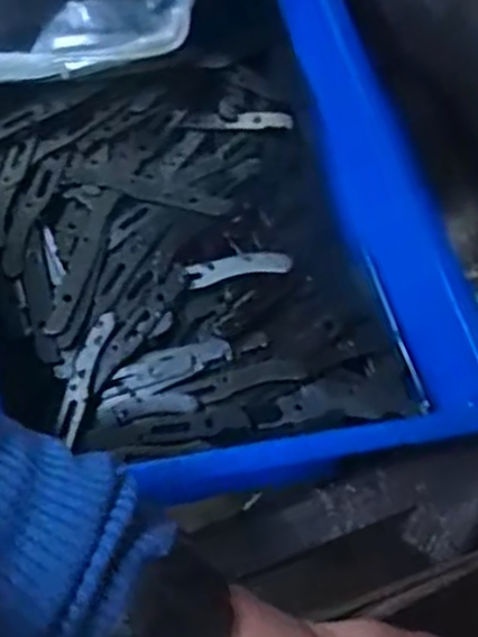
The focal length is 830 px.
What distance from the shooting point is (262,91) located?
61.6 cm

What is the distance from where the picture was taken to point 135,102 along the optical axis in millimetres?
600

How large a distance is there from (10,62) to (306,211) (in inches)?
9.21

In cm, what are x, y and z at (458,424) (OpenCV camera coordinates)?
(11.9, 5.8, 46.6)

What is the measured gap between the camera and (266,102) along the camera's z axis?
0.615m

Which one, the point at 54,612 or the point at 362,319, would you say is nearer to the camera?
the point at 54,612

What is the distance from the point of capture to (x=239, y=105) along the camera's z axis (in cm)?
61.3

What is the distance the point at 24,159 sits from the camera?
1.908 feet

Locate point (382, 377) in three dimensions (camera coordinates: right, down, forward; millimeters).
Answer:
(94, 39, 558)

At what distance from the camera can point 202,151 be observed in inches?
23.60

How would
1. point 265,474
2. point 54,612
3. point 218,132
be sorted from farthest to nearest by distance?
point 218,132 > point 265,474 > point 54,612

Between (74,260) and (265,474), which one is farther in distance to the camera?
(74,260)

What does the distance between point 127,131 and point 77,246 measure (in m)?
0.098

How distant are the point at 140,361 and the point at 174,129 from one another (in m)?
0.179

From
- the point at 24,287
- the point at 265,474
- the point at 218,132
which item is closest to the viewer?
the point at 265,474

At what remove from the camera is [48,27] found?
0.570m

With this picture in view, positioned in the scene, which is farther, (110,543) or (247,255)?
(247,255)

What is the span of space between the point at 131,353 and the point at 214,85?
210mm

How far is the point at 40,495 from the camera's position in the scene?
26.1 cm

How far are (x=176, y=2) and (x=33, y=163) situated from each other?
0.492 feet

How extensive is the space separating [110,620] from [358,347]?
0.328 meters

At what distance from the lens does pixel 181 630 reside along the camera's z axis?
27.1cm

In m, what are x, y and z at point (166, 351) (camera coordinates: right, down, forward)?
(-0.048, 0.022, 0.551)
